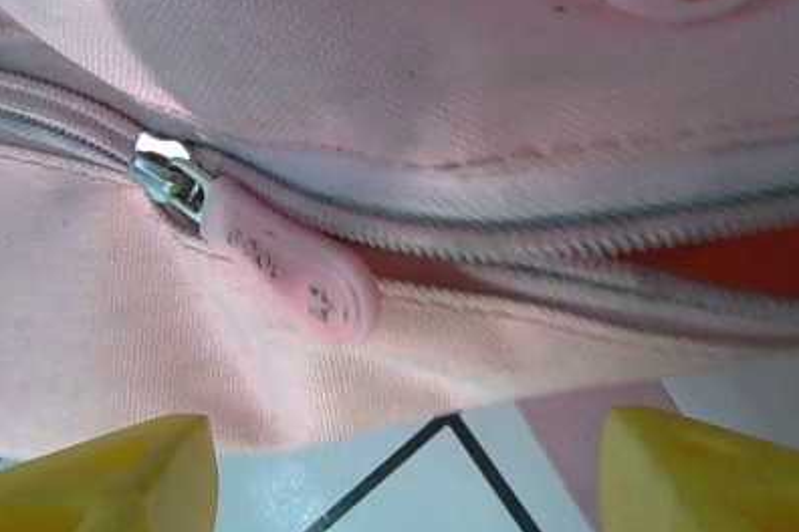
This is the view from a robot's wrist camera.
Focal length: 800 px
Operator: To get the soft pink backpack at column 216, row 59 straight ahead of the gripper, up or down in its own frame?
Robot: Move up.
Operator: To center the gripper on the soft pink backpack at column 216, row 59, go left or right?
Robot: Left, judging by the image.
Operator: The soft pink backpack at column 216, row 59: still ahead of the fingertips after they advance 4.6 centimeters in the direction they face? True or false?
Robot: False.
